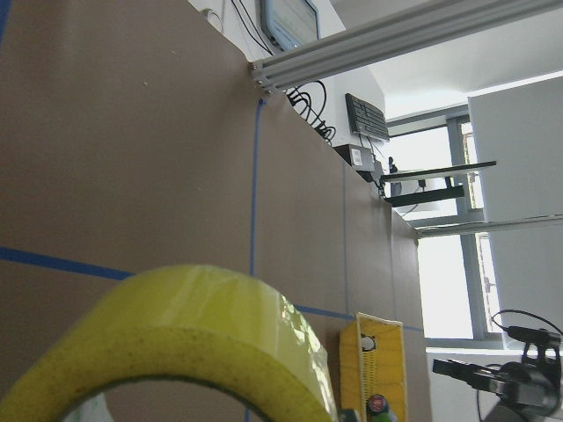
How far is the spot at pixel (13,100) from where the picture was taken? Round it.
36 centimetres or so.

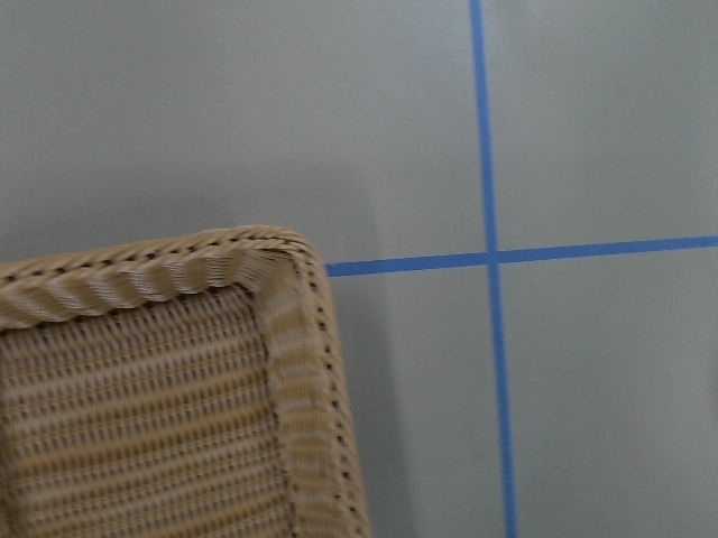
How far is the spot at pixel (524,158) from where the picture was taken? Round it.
43 centimetres or so.

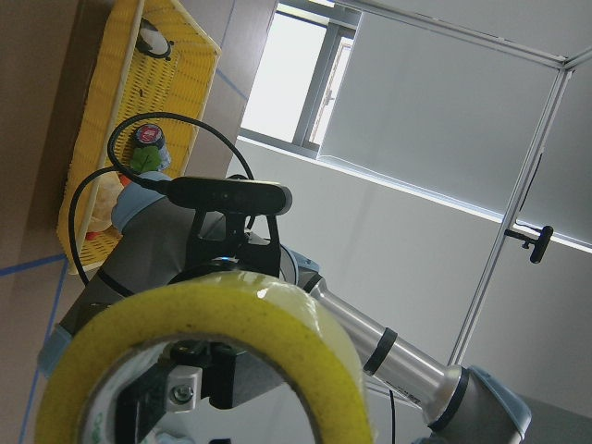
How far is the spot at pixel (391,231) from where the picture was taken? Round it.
232 centimetres or so.

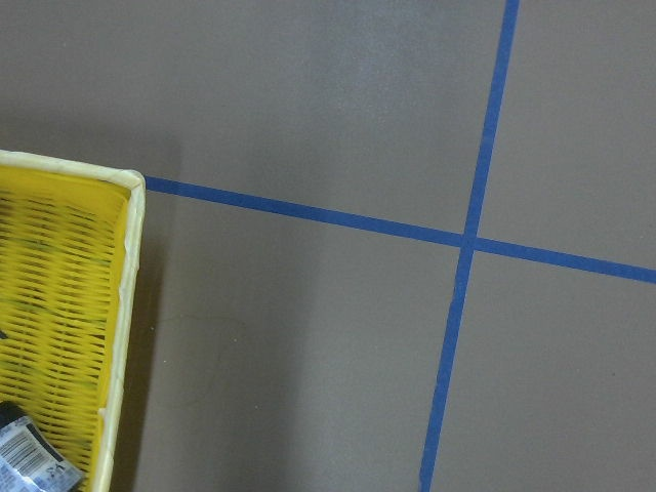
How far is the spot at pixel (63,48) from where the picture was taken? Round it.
36 centimetres or so.

